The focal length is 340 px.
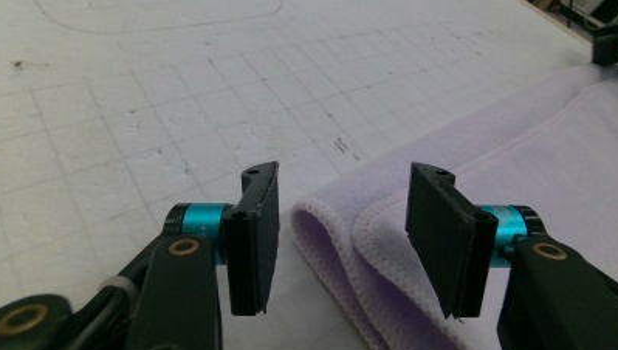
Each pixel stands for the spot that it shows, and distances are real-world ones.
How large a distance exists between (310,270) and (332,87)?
0.113 meters

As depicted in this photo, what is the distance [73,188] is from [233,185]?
0.183 feet

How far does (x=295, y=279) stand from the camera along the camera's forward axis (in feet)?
0.395

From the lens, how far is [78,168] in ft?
0.406

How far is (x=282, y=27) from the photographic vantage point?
0.221 m

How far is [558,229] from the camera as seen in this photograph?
17.2 cm

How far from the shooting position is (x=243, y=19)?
214 millimetres

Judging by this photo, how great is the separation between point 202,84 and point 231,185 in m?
0.062

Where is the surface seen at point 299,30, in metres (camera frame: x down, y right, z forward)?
(-0.097, -0.006, 0.224)

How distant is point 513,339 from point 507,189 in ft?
0.432

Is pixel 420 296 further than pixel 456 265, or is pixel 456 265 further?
pixel 420 296

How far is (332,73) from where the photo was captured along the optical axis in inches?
8.02

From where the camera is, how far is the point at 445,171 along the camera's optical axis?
97 millimetres

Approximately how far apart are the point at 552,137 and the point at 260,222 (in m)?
0.230

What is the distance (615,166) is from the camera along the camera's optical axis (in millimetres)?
220

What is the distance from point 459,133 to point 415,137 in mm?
31

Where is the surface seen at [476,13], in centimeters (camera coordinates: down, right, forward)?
(-16.5, 17.1, 33.9)

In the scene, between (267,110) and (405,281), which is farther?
(267,110)

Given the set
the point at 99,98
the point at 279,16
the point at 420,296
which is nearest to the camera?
the point at 420,296

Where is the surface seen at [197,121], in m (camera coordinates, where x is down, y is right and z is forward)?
(-0.024, -0.051, 0.153)

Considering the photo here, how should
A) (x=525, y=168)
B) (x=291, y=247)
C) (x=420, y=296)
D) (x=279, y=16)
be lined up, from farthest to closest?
(x=279, y=16)
(x=525, y=168)
(x=291, y=247)
(x=420, y=296)

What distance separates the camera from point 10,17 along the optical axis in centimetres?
16.0
